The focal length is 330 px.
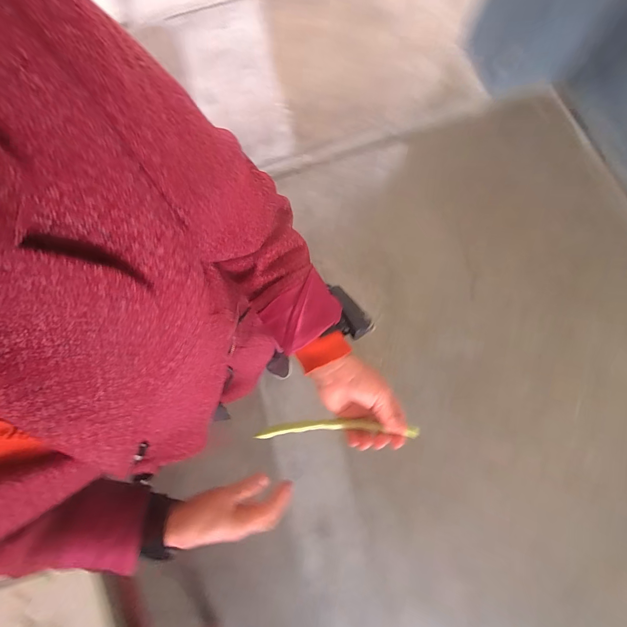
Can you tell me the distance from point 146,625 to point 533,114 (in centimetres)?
217.2

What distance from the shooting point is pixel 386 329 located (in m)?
1.337

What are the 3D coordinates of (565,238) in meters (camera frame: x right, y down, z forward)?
(1.201, -0.359, 1.548)

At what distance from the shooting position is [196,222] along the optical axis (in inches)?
7.63

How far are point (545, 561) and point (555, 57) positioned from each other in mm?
1993

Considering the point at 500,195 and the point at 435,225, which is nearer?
the point at 435,225

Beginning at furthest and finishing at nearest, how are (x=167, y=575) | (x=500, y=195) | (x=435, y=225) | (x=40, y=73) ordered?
(x=500, y=195)
(x=435, y=225)
(x=167, y=575)
(x=40, y=73)

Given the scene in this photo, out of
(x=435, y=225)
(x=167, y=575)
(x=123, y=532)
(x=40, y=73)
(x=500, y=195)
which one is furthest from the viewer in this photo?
(x=500, y=195)

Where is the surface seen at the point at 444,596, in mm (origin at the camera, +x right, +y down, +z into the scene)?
(448, 973, 1115)

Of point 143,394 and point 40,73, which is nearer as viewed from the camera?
point 40,73

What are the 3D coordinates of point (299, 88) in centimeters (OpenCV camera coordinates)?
(-6.8, -106.5, 153.7)

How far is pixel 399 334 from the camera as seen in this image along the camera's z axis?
1347 mm

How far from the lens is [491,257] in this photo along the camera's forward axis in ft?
5.665

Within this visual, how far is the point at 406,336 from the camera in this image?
4.432 ft

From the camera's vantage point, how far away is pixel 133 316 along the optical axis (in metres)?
0.169

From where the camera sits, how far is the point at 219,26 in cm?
157.6

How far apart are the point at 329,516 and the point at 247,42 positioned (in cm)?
209.9

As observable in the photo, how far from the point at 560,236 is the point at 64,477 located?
6.445 ft

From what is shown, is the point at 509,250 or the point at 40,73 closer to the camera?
the point at 40,73

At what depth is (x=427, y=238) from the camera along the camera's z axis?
1422 millimetres

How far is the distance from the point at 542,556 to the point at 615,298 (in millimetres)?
1163

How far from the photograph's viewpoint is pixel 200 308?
0.652ft

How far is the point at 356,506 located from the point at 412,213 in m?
1.183
